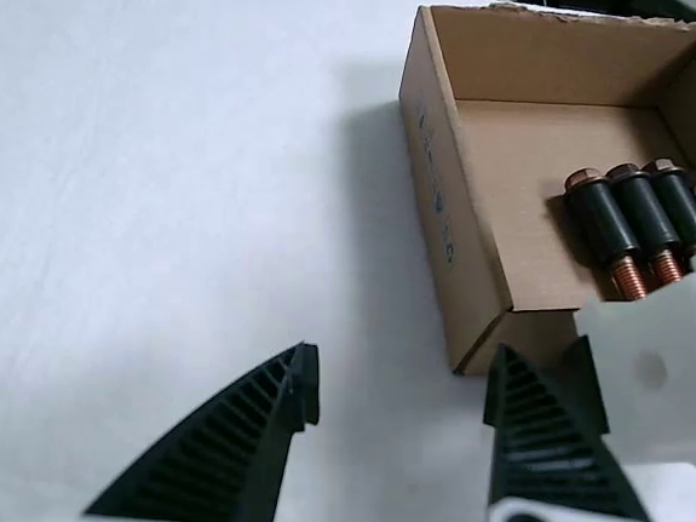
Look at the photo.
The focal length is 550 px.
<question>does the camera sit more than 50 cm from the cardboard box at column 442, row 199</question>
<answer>No</answer>
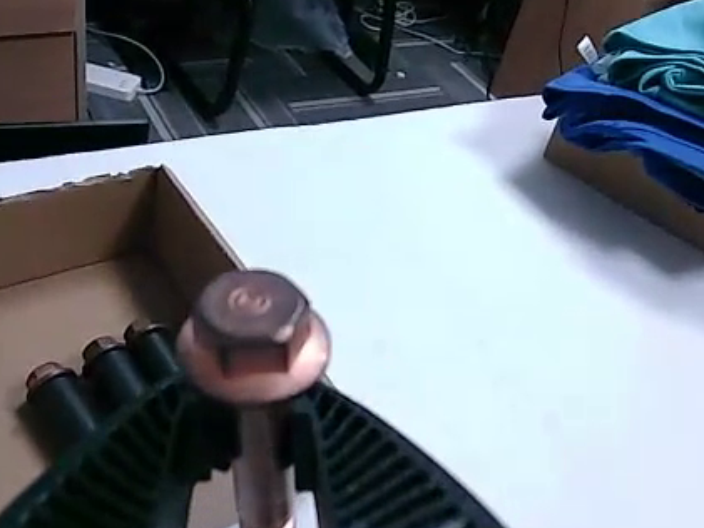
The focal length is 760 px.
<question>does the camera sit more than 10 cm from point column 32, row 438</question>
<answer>Yes</answer>
